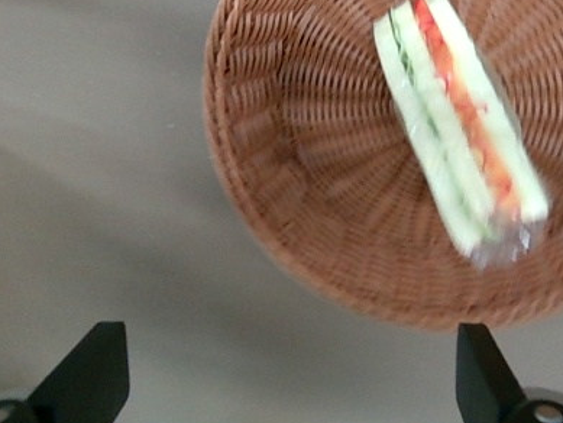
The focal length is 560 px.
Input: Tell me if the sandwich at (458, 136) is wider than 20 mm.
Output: Yes.
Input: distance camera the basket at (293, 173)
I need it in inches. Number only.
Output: 15.4
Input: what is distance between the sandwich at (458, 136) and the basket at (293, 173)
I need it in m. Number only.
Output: 0.147
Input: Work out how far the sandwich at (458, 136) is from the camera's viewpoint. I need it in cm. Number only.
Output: 27.8
